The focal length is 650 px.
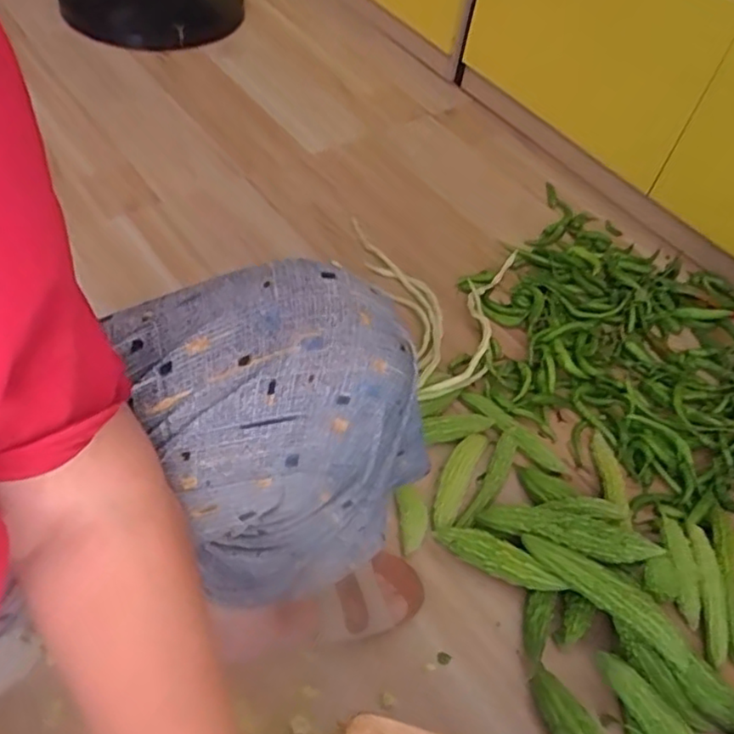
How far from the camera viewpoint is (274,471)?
1.173 feet

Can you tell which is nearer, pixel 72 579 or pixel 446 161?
pixel 72 579

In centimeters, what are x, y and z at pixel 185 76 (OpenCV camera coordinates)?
(-36.3, -58.2, 129.8)

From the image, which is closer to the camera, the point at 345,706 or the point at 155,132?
the point at 345,706

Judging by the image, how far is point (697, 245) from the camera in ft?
3.471

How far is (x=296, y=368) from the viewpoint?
1.128ft

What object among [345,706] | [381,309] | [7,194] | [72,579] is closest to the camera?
[7,194]

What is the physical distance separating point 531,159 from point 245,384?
101.9 cm

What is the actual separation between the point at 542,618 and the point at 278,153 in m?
0.897

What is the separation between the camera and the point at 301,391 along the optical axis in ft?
1.137

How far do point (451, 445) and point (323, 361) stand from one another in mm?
529

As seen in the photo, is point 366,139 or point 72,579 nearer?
point 72,579

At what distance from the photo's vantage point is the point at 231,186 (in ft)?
3.677

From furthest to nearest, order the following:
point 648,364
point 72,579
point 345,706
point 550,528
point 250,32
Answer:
point 250,32 → point 648,364 → point 550,528 → point 345,706 → point 72,579

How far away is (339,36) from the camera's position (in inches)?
59.05

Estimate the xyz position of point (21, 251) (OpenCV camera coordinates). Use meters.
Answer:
(-0.115, -0.039, 0.216)

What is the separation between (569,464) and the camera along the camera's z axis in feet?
2.778

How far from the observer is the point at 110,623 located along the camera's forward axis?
1.034ft

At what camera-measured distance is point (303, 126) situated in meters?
1.260

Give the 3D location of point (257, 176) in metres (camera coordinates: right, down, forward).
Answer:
(-0.193, -0.337, 1.149)

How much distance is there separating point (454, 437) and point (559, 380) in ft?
0.635

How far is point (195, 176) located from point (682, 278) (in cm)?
83.2

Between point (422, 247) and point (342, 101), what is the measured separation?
449 millimetres
